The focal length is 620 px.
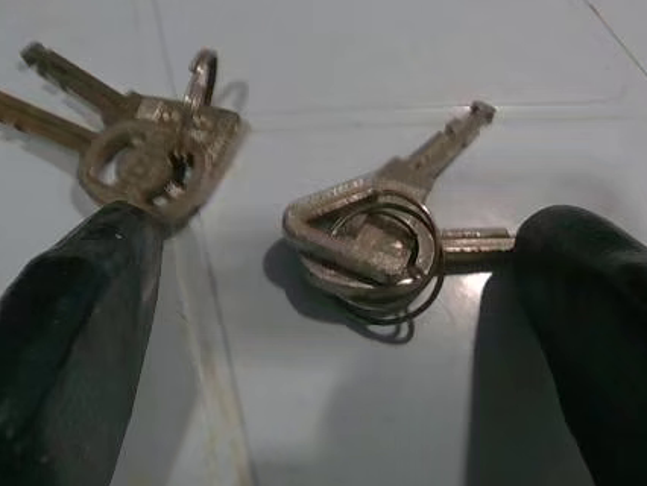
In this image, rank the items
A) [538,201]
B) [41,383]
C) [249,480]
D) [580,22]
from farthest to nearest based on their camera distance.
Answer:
[580,22]
[538,201]
[249,480]
[41,383]

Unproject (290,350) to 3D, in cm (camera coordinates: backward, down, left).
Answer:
(-9.9, 1.7, 0.5)

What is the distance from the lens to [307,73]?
0.424 feet

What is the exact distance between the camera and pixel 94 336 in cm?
6.8

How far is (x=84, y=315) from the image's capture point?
0.07m

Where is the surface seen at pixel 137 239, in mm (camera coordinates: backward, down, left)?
(-88, -1, 27)

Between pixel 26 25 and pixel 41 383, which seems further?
pixel 26 25

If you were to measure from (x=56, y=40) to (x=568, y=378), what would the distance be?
118 mm

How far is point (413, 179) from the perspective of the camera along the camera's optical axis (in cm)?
11.6

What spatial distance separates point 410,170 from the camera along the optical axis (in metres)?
0.12

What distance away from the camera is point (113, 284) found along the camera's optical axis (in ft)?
0.24

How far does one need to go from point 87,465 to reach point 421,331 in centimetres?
5.5

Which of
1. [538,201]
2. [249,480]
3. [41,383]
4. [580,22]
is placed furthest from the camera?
[580,22]

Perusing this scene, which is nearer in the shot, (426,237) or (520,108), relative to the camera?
(426,237)

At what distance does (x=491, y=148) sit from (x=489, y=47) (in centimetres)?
3.1

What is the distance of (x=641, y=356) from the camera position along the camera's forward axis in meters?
0.07

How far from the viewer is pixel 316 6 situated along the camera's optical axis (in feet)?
0.47

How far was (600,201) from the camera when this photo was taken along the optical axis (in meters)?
0.12

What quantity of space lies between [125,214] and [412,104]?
0.210 ft

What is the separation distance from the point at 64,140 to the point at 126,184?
18mm

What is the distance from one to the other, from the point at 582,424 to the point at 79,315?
0.07 m

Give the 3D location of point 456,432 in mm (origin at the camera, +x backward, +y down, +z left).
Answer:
(-95, 28, -20)
